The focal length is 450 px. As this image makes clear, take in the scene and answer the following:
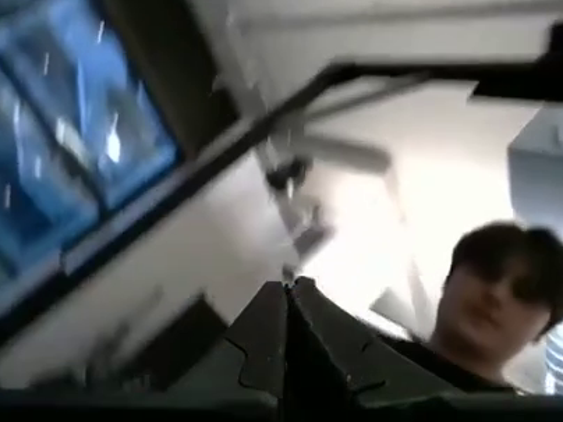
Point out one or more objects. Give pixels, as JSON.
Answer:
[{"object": "person", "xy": [506, 298]}]

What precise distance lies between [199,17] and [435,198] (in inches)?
90.31

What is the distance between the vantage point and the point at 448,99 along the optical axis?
2.52 metres

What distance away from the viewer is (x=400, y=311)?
12.445 ft

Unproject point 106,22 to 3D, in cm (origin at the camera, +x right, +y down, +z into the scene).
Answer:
(-129.1, -138.5, 321.7)

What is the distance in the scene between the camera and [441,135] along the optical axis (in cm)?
269.7

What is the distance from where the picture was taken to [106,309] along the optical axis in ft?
10.96

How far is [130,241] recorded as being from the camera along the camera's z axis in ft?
2.55

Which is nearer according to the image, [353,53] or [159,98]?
[353,53]

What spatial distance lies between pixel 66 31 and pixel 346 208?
2.50 metres

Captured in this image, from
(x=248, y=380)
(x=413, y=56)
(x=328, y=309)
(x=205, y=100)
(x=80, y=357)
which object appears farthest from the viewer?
(x=205, y=100)

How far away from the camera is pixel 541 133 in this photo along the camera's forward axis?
1.92 metres

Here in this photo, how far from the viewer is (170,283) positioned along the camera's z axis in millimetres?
3596

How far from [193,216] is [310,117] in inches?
112.51

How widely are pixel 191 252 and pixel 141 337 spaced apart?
0.79m

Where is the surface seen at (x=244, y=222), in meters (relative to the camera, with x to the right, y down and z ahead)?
(-0.330, 0.098, 3.887)

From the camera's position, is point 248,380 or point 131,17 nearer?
point 248,380

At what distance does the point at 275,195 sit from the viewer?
397.6cm
